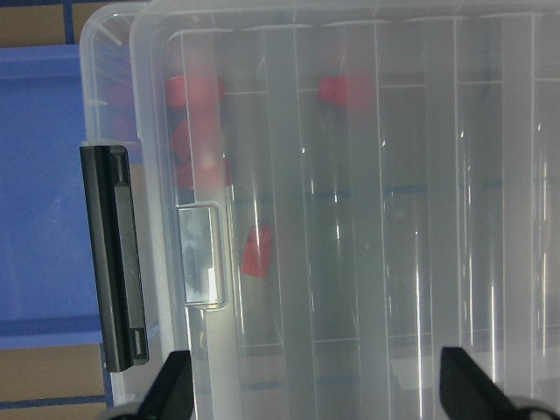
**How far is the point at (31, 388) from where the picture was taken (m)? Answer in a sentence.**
The camera is separated from the point at (31, 388) by 0.501 meters.

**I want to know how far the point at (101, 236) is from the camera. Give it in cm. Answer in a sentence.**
From the lens, the point at (101, 236) is about 30.8 centimeters away.

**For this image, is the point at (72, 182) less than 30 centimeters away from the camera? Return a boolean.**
False

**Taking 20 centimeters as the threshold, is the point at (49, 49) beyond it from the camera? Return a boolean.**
True

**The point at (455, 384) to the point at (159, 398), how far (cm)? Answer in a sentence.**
The point at (455, 384) and the point at (159, 398) sit about 9.3 centimeters from each other.

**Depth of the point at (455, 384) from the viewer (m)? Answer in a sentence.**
From the lens, the point at (455, 384) is about 0.132 meters away.

